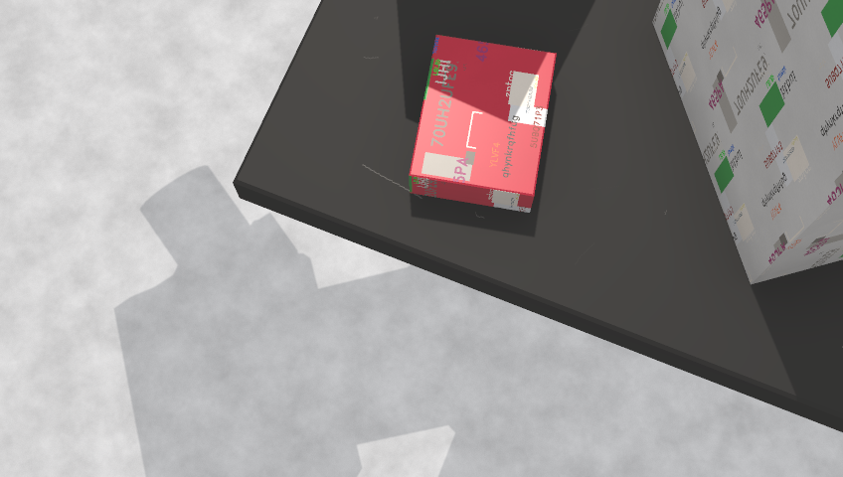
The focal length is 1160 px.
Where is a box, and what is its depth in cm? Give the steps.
Location: (482, 123)
Edges: (468, 202), (495, 43)
Size in the image = √((495 - 468)² + (202 - 43)²) = 161 px
Actual size ≈ 8.6 cm
Depth = focal length × actual size / size in the image = 1160 × 8.6 / 161 = 62.0 cm
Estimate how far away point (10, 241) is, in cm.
158.2
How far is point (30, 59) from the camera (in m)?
1.666
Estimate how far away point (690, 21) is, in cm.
59.1
